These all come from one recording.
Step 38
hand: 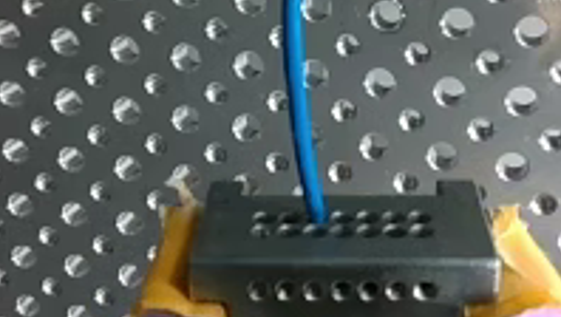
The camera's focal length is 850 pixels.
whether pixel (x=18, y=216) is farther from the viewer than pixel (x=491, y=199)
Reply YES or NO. YES.
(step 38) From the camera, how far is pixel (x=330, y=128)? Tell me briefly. Approximately 9.9 inches.
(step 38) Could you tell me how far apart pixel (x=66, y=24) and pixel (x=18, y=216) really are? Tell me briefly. 2.9 inches or so.
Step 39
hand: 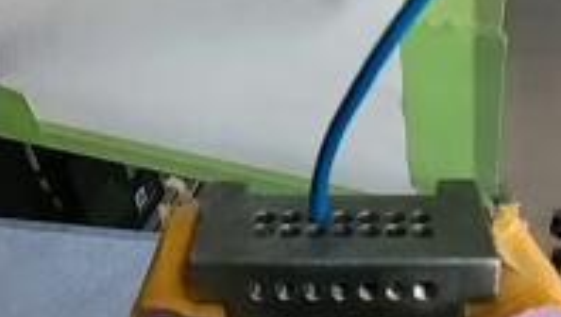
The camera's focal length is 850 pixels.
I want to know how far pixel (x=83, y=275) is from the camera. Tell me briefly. Its depth is about 19.9 inches.
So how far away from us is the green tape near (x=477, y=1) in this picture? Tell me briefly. Approximately 12.4 inches.
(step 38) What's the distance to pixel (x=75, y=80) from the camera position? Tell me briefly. Pixel (x=75, y=80) sits about 10.7 inches away.
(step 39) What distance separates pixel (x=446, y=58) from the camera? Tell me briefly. 13.5 inches.
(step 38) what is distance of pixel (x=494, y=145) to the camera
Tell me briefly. It's roughly 9.4 inches from the lens.
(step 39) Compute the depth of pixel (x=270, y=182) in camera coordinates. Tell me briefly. Its depth is about 18.7 inches.
